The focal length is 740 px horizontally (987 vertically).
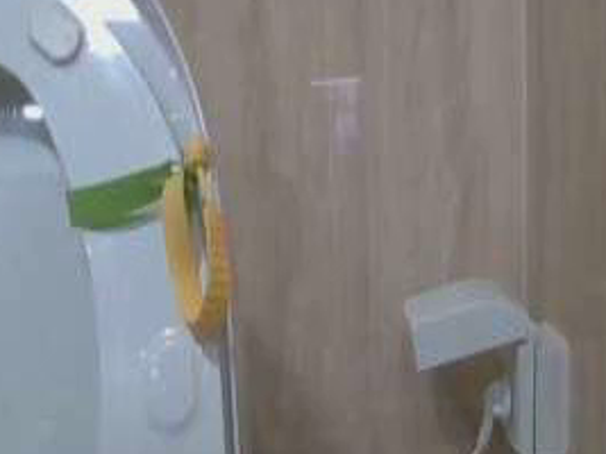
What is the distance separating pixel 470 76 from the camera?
2.533 feet

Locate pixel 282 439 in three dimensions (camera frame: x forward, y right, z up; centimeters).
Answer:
(79.0, -1.8, -17.0)

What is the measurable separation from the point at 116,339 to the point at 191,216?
8.2 cm

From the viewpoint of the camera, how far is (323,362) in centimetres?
78.5

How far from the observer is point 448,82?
77.4 centimetres

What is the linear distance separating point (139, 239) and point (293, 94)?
326 millimetres

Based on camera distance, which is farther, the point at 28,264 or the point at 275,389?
the point at 275,389

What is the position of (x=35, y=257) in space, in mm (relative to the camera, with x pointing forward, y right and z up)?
(557, -189, -17)

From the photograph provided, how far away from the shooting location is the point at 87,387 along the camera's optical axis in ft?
1.796

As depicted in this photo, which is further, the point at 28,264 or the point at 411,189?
the point at 411,189

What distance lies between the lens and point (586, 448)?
24.29 inches

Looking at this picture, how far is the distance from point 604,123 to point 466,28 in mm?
215

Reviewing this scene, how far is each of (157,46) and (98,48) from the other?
39mm

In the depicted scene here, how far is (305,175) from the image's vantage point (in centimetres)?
79.0

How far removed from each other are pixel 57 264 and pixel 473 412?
0.433 metres

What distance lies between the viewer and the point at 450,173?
773 mm

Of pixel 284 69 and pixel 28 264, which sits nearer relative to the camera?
pixel 28 264

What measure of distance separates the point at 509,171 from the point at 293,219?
0.233m

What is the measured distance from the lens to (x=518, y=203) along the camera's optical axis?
76.5 centimetres

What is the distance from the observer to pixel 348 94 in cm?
78.6

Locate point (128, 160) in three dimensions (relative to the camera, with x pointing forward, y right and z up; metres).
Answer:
(0.505, -0.112, 0.033)
